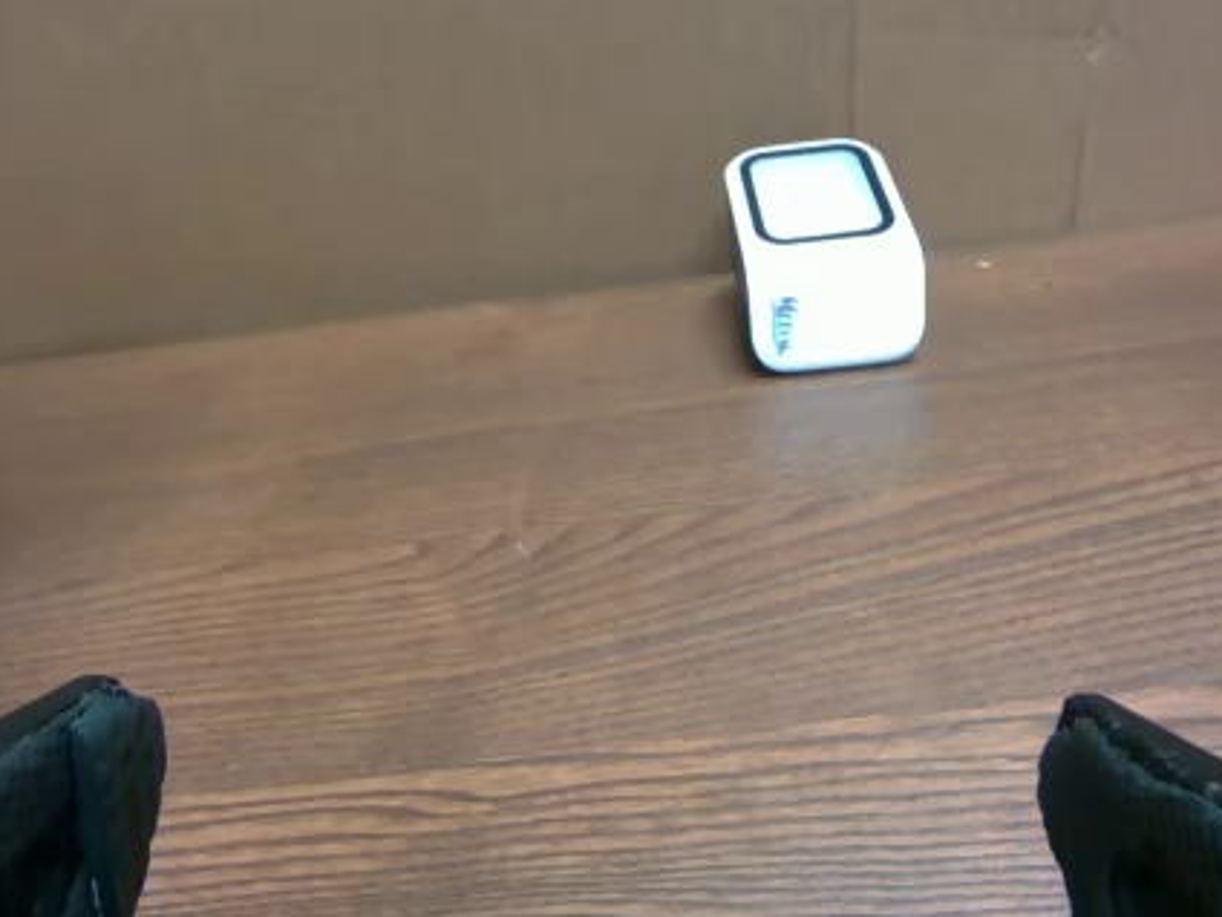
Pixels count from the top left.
Find the true width of the scanner.
9.2 centimetres.
